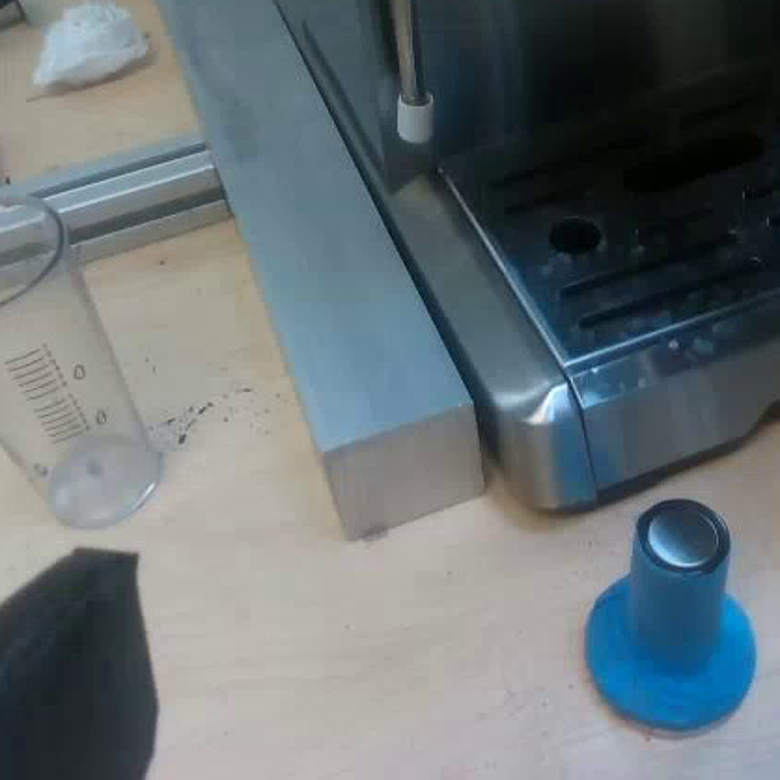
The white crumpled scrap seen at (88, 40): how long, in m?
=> It comes to about 0.055 m.
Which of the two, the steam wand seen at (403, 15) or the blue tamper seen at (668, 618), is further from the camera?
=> The steam wand is the farther one.
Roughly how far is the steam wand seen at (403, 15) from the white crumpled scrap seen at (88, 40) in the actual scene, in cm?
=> About 25.2 cm, straight-line.
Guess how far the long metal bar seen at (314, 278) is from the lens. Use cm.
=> It's 39.6 cm away.
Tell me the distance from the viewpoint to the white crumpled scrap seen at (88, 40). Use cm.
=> I'd say 55.8 cm.
